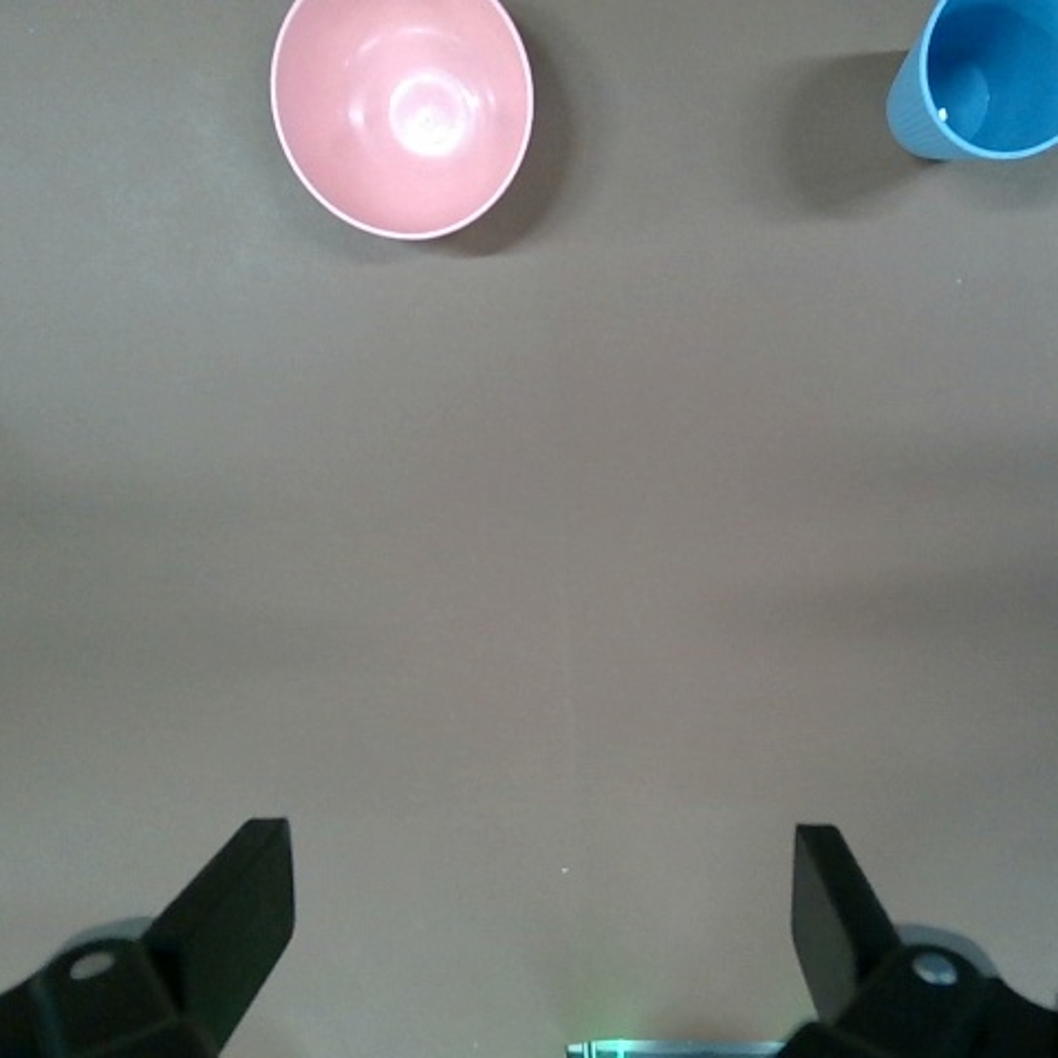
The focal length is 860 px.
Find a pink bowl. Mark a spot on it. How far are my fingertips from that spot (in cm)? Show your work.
Where the fingertips would meet: pixel (551, 843), depth: about 16.4 cm
Pink bowl: pixel (404, 98), depth: about 47.0 cm
Forward = object depth - fingertip depth = 47.0 - 16.4 = 30.6 cm
Right of the fingertips: about -10.2 cm
Down from the fingertips: about -30.1 cm
Total distance = sqrt(forward^2 + right^2 + down^2) = sqrt(30.6^2 + (-10.2)^2 + (-30.1)^2) = 44.1 cm
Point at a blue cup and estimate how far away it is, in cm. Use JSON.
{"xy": [1001, 78], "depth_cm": 44.4}
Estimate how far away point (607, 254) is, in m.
0.498
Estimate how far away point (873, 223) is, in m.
0.486
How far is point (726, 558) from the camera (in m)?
0.546
